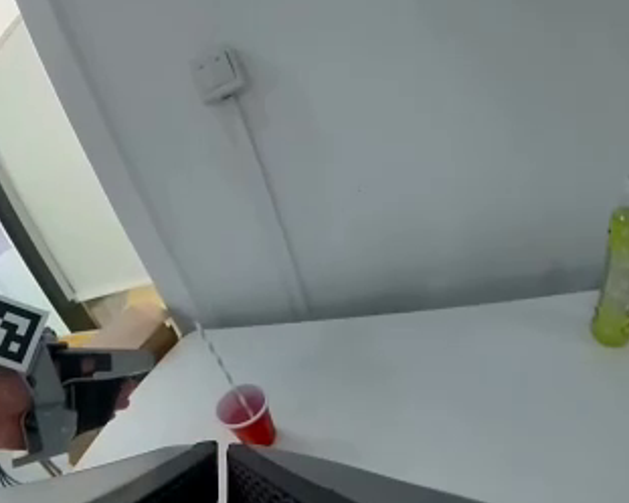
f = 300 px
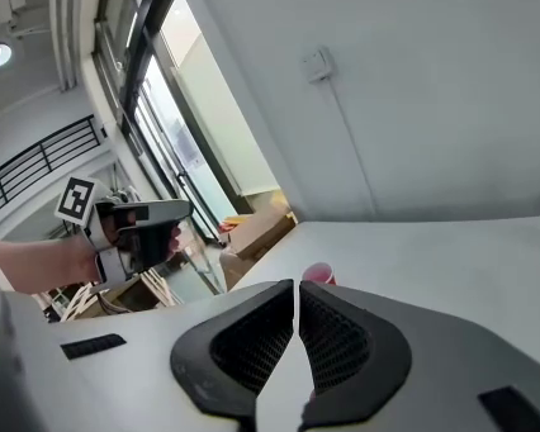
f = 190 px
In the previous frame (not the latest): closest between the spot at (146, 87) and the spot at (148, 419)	The spot at (148, 419).
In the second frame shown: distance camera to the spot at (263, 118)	0.659 meters.
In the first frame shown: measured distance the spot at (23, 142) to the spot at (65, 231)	0.426 meters.
